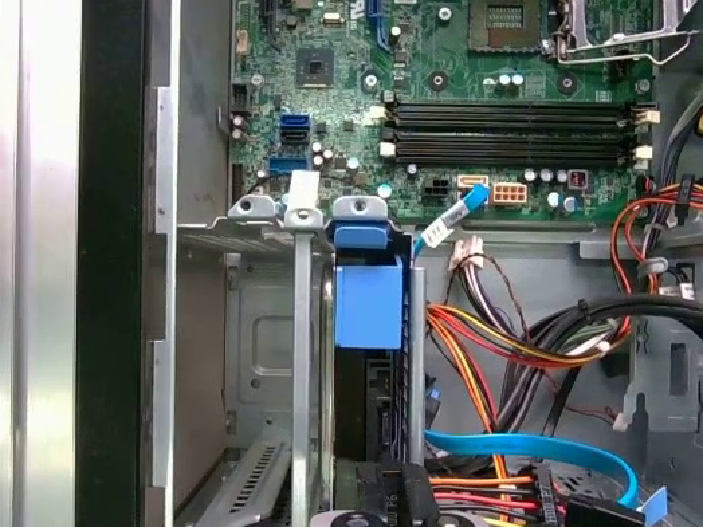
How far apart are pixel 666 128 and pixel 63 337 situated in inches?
15.35

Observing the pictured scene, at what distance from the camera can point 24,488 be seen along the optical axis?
0.329 m

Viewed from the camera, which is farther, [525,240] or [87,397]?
[525,240]

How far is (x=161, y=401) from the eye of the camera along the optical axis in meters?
0.158

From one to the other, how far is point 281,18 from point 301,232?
0.644ft

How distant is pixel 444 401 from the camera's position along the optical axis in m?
0.317

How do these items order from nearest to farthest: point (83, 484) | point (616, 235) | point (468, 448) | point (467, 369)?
point (83, 484)
point (468, 448)
point (467, 369)
point (616, 235)

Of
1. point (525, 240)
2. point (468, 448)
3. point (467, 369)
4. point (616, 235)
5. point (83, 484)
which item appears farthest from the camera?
point (525, 240)

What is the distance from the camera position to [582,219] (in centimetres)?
30.8

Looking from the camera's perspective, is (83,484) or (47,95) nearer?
(83,484)

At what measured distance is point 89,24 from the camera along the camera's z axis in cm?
15.6

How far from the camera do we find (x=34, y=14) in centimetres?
33.6

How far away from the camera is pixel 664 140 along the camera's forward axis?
1.024 ft

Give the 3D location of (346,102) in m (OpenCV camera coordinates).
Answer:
(-0.003, -0.093, 0.312)

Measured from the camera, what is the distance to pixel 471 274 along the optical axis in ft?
0.982

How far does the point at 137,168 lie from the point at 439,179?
19.0 cm

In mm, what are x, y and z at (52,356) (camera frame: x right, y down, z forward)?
(-188, 58, 331)

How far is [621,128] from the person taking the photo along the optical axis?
30.1 cm

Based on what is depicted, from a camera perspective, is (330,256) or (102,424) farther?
(330,256)

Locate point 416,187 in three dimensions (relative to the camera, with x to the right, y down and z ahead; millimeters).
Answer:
(38, -44, 308)

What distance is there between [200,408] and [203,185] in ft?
0.364

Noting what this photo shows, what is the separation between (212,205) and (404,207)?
10.8 cm

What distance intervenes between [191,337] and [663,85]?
306mm
